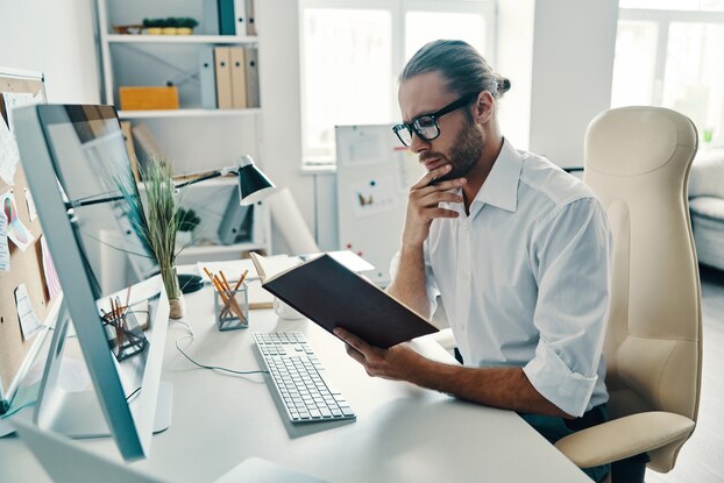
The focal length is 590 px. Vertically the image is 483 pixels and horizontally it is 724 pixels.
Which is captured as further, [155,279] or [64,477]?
[155,279]

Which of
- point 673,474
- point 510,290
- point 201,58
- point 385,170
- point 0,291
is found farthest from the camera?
point 385,170

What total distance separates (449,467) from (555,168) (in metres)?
0.73

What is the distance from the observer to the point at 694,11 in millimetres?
4650

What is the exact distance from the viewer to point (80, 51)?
2610 mm

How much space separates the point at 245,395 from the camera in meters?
1.10

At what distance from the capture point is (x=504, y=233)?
4.21 ft

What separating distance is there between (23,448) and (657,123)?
1.36 meters

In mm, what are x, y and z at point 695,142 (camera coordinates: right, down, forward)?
(710, -210, 1266)

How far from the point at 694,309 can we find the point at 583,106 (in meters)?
3.07

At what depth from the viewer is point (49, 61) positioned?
194 cm

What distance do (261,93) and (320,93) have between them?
802 mm

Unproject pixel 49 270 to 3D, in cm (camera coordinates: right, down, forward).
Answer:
(-69, 6, 131)

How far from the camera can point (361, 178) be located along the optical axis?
12.0ft

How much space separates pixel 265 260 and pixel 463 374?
955 mm

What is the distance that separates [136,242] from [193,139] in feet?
8.53

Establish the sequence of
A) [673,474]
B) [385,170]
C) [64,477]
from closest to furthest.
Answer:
[64,477] → [673,474] → [385,170]

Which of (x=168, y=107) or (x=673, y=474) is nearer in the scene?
(x=673, y=474)

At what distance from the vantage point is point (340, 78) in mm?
3900

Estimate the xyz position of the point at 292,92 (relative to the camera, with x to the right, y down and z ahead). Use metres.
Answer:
(-0.42, -0.89, 3.57)

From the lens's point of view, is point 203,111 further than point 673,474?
Yes

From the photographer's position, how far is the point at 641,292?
128 cm

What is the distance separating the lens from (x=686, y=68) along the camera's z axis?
4.79 meters
